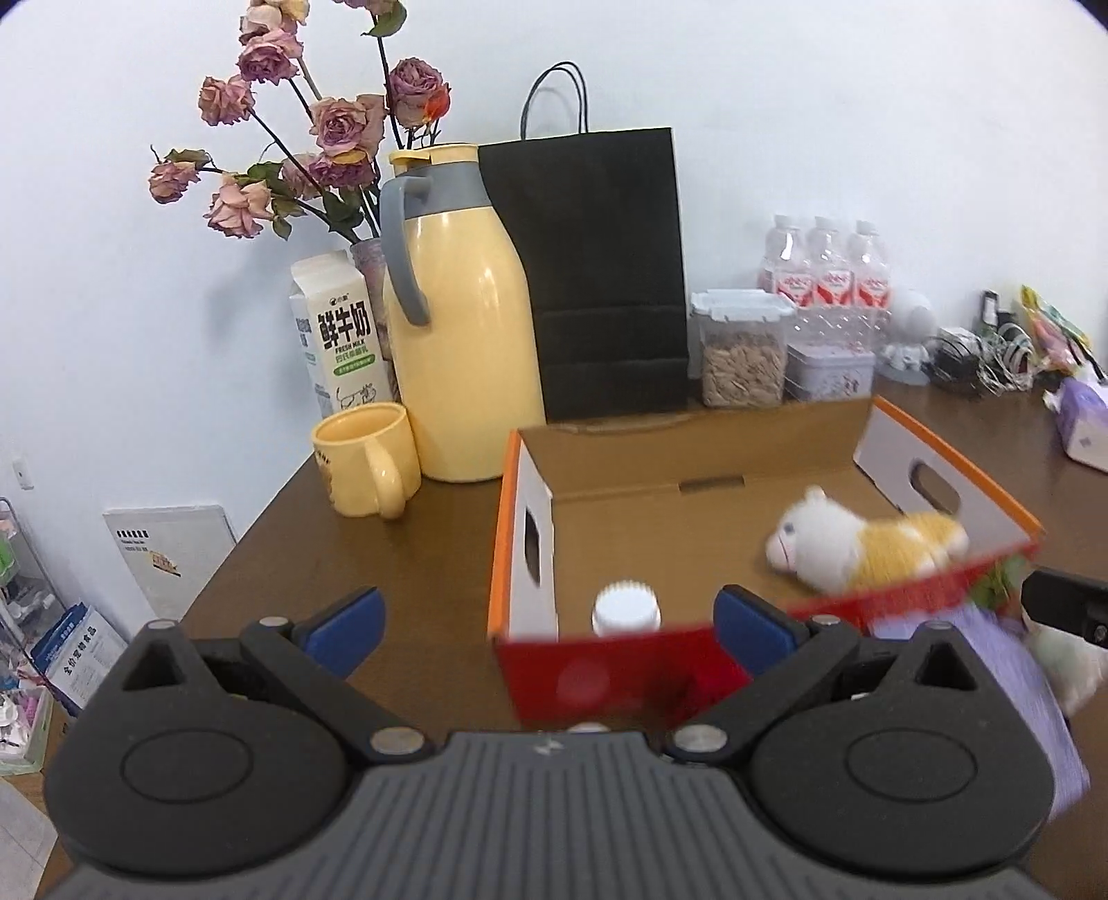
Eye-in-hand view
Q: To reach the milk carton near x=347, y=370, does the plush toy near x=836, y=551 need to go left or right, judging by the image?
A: left
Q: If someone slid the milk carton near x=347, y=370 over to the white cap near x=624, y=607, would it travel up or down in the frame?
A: down
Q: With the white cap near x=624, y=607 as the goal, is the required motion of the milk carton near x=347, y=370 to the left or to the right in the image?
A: right
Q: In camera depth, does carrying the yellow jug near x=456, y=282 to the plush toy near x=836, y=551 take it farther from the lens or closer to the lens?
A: closer
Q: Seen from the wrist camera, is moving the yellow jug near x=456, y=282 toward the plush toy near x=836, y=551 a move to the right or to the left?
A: right
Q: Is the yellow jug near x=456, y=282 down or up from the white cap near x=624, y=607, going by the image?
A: up
